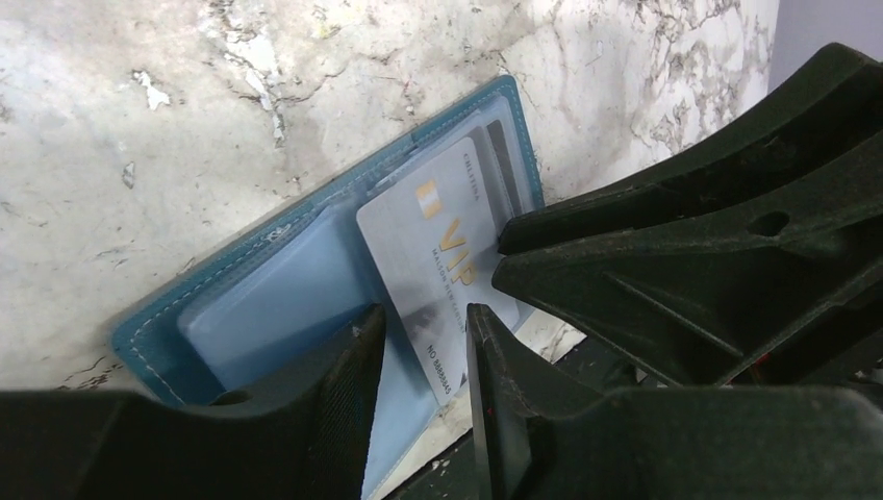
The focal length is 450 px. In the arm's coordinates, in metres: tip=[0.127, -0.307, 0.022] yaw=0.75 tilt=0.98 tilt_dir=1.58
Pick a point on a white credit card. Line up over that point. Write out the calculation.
White credit card: pixel (427, 228)
Spot straight below the gripper: (411, 307)
Error right in the picture ≈ 0.005 m
Error up in the picture ≈ 0.026 m
Picture right, in the arm's axes = (cos(yaw), sin(yaw)) = (cos(0.75), sin(0.75)) = (0.732, 0.682)
Picture up, in the arm's axes = (-sin(yaw), cos(yaw)) = (-0.682, 0.732)
Move = error right × picture right + error up × picture up = 0.005 × (0.732, 0.682) + 0.026 × (-0.682, 0.732) = (-0.014, 0.022) m
New position = tip + move = (0.127, -0.307) + (-0.014, 0.022) = (0.113, -0.285) m
Length of the move = √((-0.014)² + 0.022²) = 0.026 m
Lined up to begin with (within 0.02 m)? 0.026 ≥ 0.02, so no
